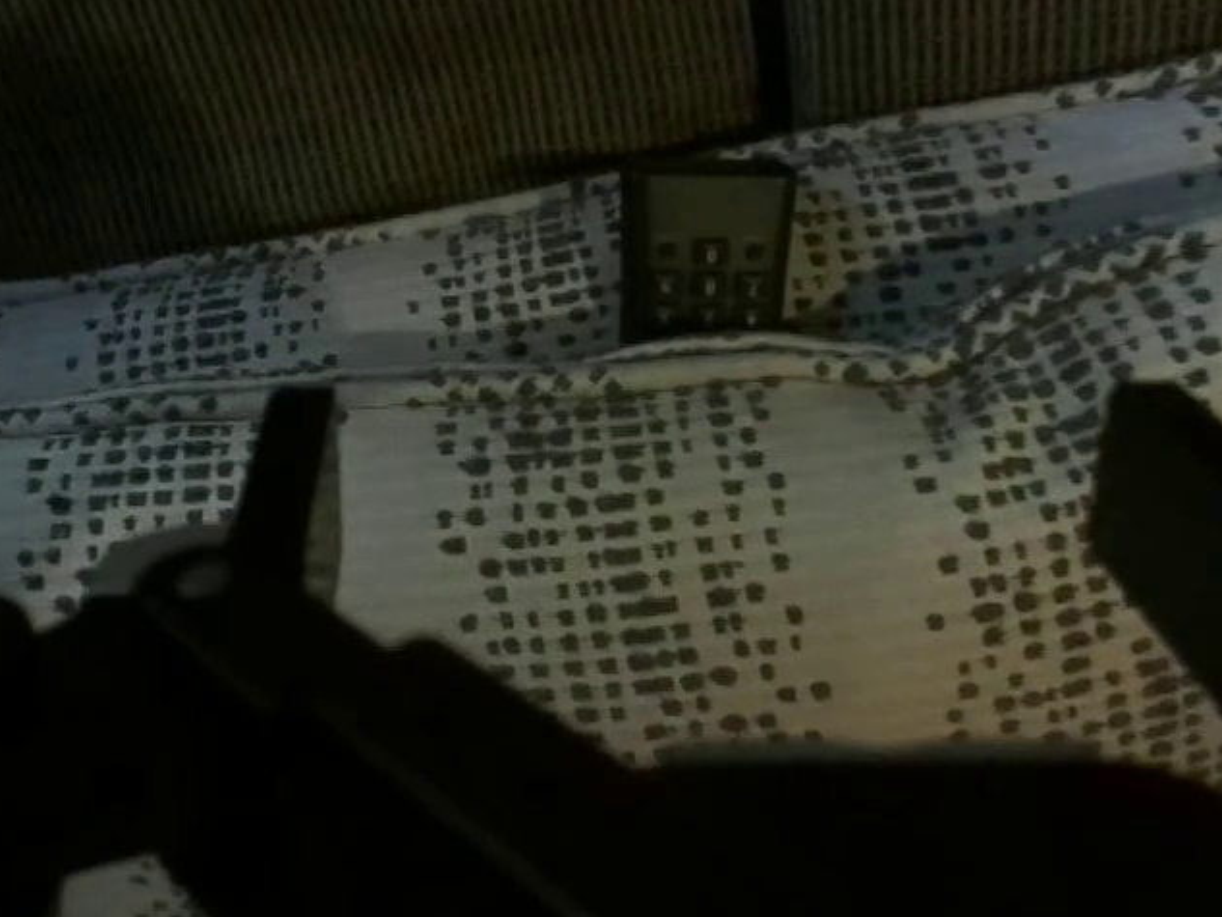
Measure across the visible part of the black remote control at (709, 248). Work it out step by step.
Actual span: about 4.9 cm
Edge pixels: (621, 250), (789, 248)
Span in the image = sqrt((789 - 621)^2 + (250 - 248)^2) = 168 px
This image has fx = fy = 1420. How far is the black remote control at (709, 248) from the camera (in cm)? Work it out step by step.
Distance = focal length * actual span / span in the image = 1420 * 4.9 / 168 = 41.4 cm
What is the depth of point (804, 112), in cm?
47.6
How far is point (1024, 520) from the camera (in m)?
0.333
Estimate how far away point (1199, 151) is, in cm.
40.8
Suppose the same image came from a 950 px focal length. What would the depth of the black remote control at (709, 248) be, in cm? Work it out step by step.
Distance = focal length * actual span / span in the image = 950 * 4.9 / 168 = 27.7 cm
